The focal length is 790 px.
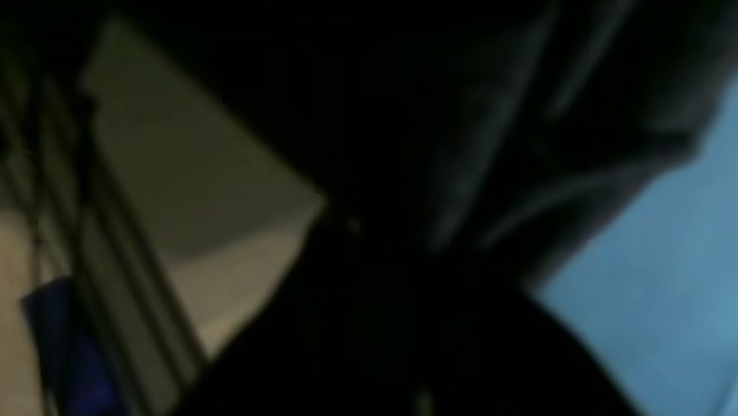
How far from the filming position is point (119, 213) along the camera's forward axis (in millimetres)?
669

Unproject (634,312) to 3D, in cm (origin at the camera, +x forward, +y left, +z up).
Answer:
(36.3, -12.6, -5.0)

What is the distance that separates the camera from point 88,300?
61.3 centimetres

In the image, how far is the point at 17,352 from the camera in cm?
128.2

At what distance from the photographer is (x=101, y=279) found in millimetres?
625

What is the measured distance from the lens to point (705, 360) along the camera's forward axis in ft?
1.568

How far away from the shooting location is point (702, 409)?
564 mm

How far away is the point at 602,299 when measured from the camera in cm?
33.9

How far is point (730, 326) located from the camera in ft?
1.478

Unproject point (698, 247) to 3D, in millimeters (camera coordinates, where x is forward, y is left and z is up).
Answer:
(346, -148, -18)

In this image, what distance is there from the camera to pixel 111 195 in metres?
0.684

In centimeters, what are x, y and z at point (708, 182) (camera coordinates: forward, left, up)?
(30.7, -13.4, 0.9)
